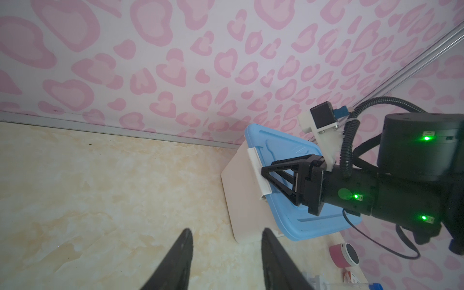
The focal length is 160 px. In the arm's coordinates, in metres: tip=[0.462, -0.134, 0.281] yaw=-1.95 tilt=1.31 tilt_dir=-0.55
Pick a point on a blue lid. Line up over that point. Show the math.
Blue lid: pixel (278, 146)
Spot straight below the gripper: below the picture
Error right in the picture ≈ 0.210 m
Error up in the picture ≈ 0.253 m
Picture right, in the arm's axes = (cos(yaw), sin(yaw)) = (cos(-1.95), sin(-1.95)) = (-0.370, -0.929)
Picture up, in the arm's axes = (-sin(yaw), cos(yaw)) = (0.929, -0.370)
Move = error right · picture right + error up · picture up = 0.210 · (-0.370, -0.929) + 0.253 · (0.929, -0.370) = (0.157, -0.289) m
New position = tip + move = (0.462, -0.134) + (0.157, -0.289) = (0.619, -0.423) m
Length of the move = √(0.157² + (-0.289)²) = 0.329 m
Lined up before the move (within 0.02 m)? 0.329 ≥ 0.02, so no
